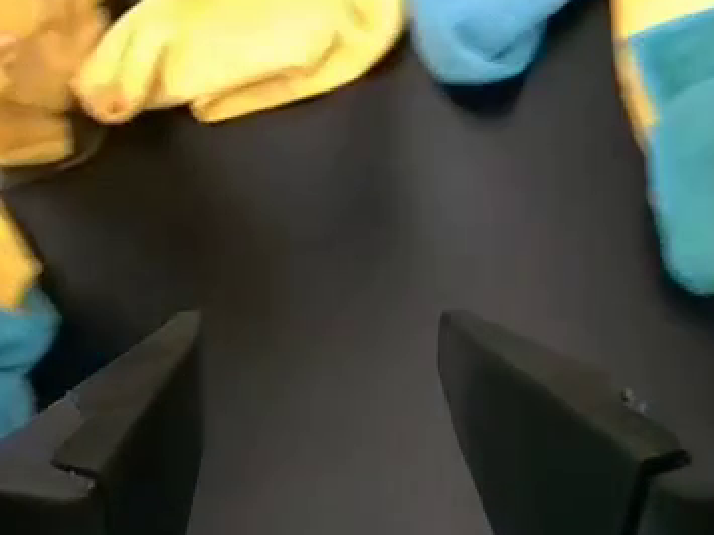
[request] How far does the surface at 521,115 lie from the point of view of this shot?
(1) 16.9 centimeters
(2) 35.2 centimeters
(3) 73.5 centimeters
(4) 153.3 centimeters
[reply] 2
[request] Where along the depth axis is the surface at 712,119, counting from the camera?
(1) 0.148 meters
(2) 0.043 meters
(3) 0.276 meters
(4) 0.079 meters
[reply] 3
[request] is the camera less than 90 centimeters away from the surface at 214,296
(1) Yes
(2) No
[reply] 1
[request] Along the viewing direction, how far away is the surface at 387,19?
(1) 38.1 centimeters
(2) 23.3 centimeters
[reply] 1
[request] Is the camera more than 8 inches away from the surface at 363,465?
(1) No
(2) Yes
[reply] 2
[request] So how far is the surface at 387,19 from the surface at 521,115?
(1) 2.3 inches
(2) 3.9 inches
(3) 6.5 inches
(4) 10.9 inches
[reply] 2
